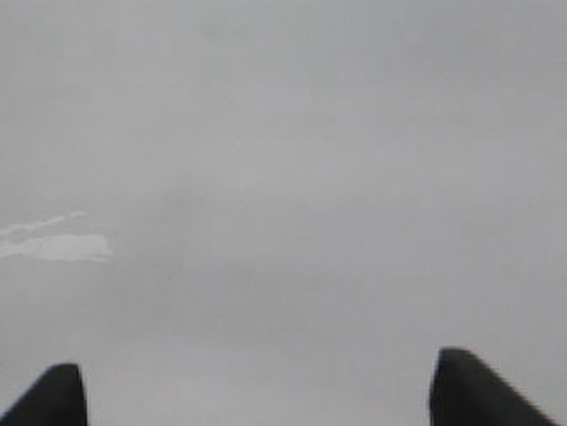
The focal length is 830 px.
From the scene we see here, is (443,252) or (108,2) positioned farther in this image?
(108,2)

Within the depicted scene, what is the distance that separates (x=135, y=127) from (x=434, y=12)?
0.097 metres

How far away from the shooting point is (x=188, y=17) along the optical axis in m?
0.255

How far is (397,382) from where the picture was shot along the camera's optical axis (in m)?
0.242

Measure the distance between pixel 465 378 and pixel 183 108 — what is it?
0.170 m

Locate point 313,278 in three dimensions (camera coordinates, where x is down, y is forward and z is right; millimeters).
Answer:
(19, 248, 9)

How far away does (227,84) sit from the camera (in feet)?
0.828

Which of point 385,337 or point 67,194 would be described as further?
point 67,194

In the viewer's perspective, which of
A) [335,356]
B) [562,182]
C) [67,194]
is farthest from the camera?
[67,194]

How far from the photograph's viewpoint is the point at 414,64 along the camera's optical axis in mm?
236

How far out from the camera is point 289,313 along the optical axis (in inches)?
9.86

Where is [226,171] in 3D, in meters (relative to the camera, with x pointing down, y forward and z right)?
(-0.013, 0.254, -0.017)

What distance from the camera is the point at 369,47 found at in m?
0.240

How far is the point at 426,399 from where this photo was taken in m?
0.240

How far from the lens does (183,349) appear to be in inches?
10.25

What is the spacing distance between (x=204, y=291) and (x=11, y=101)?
91 mm

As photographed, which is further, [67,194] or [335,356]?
[67,194]

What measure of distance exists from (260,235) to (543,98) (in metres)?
0.089

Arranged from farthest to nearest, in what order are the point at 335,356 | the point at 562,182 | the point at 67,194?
the point at 67,194
the point at 335,356
the point at 562,182

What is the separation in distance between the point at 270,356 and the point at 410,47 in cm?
10.0

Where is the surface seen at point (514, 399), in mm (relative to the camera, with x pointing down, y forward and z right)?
(22, 99, 27)

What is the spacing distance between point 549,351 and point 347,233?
0.063 m

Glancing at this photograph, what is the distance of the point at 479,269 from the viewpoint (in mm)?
234
